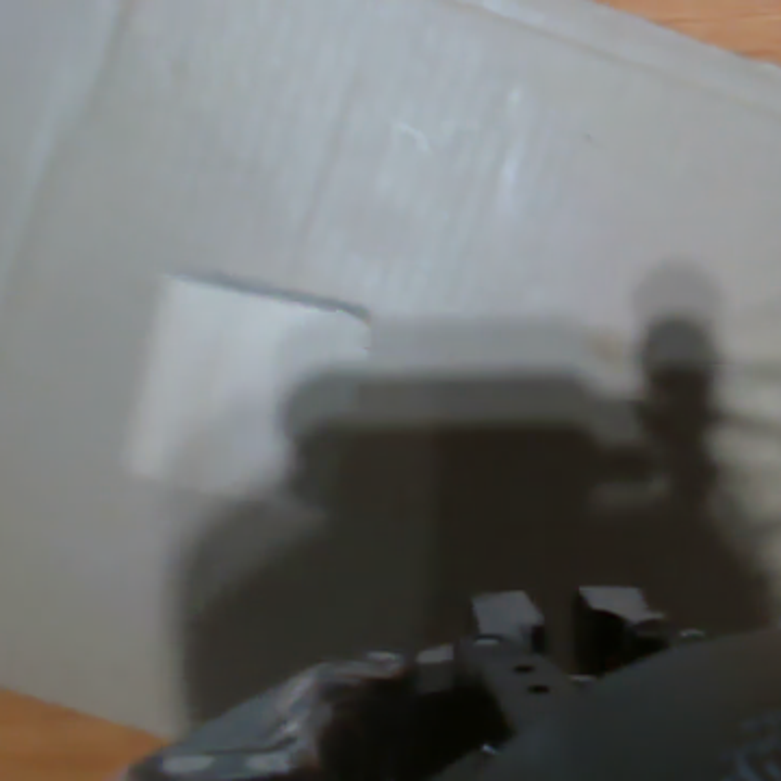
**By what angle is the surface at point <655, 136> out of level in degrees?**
1°

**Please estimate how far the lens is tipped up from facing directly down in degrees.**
7°

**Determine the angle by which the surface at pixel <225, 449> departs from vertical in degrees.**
89°

